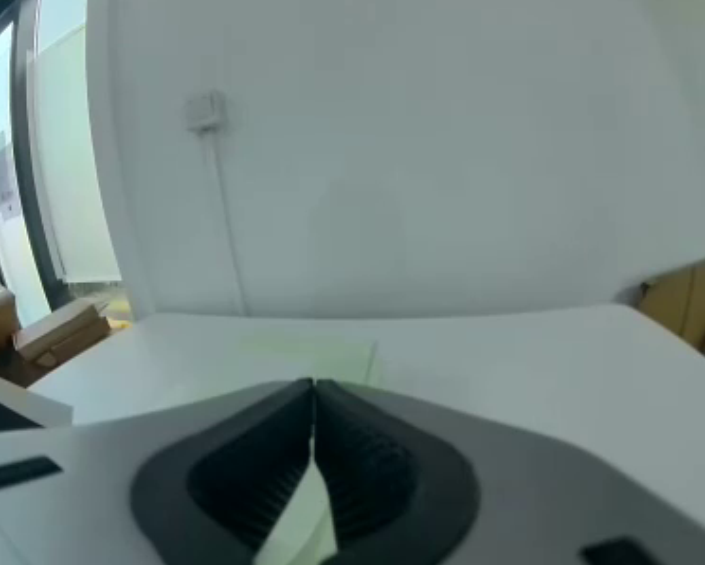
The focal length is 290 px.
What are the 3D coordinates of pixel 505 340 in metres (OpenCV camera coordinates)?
(0.262, 0.104, 0.474)

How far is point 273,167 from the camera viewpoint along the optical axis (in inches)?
22.50

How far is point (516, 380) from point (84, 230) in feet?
5.380

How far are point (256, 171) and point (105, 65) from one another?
1.810 ft

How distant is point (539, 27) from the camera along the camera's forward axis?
0.428m

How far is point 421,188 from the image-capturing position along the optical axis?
22.51 inches

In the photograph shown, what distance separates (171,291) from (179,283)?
40 millimetres

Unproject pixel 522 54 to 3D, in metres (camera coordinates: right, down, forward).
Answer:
(0.385, -0.471, 0.456)

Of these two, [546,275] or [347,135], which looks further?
[546,275]

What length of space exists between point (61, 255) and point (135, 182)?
3.508 feet

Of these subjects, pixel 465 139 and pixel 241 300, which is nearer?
pixel 465 139

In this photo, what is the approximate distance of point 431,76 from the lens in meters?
0.488

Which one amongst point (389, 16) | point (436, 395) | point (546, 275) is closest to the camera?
point (436, 395)

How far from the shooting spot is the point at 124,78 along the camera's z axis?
1.588 feet

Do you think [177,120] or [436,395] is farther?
[177,120]

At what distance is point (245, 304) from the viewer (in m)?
0.699

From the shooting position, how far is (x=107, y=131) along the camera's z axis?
20.44 inches

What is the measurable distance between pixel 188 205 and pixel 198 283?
206 mm

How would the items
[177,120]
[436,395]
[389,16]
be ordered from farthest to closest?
[177,120] > [389,16] > [436,395]

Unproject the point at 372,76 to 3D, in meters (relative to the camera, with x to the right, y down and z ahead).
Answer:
(0.050, -0.416, 0.493)

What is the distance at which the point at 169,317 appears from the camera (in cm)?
67.2

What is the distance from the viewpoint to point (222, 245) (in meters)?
0.643

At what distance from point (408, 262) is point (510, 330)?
0.249 m
